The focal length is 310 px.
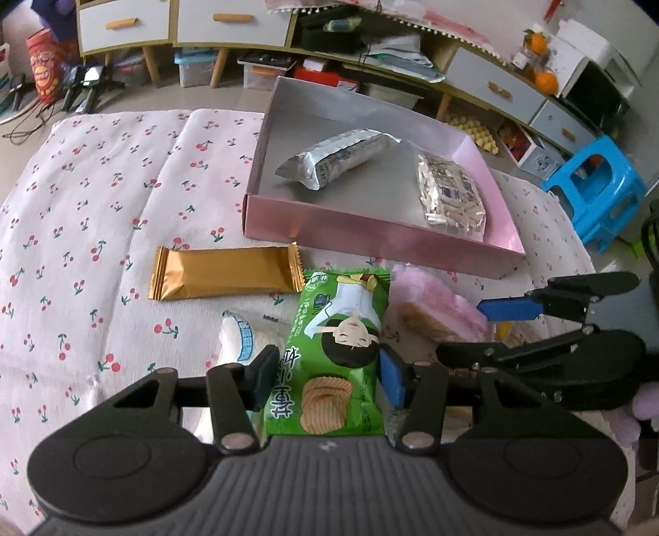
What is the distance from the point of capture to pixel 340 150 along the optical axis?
25.2 cm

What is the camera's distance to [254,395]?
95 mm

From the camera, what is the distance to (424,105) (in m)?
1.135

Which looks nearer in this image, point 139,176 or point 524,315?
point 524,315

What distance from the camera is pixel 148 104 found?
781 mm

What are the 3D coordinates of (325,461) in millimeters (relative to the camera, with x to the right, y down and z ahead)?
(0, 36, 54)

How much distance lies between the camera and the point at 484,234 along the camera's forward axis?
30.3cm

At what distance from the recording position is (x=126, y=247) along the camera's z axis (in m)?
0.196

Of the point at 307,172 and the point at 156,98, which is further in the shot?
the point at 156,98

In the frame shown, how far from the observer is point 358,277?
17.3 cm

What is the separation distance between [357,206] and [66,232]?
0.857 feet

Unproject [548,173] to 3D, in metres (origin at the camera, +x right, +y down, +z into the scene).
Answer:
(1.102, -0.530, 1.164)

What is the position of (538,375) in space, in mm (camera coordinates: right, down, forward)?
(101, 45, 116)

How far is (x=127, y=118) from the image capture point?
26.4 cm

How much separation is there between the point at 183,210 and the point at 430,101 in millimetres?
1308

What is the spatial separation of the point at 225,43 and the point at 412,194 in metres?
0.891

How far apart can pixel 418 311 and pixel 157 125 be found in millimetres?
320

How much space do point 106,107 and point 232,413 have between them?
1.197m

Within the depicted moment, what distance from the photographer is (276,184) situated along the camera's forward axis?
0.257 metres

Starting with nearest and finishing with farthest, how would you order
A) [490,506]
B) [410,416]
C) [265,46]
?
1. [490,506]
2. [410,416]
3. [265,46]

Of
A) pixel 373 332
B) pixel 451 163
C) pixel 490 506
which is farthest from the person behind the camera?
pixel 451 163

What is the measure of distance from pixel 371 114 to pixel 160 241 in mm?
272

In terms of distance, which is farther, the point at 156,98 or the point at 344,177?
the point at 156,98
